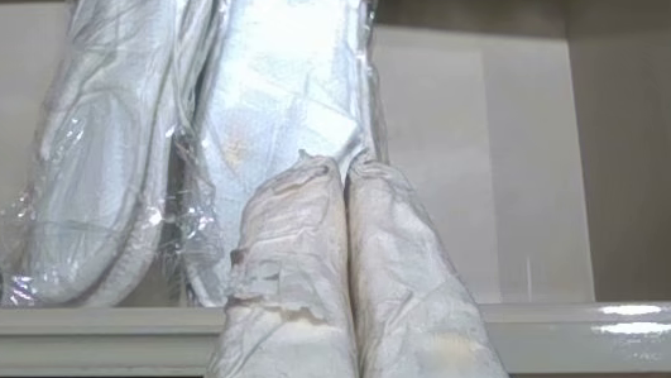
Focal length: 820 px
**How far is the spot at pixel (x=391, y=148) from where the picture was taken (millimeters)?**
507 mm

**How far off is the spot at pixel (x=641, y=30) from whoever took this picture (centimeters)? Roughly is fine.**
41 cm

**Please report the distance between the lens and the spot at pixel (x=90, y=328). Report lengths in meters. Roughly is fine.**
0.29 m

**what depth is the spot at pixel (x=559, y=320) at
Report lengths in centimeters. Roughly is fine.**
32 cm

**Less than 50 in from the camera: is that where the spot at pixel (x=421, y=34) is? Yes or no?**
yes

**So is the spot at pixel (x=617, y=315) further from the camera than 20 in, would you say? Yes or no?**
no

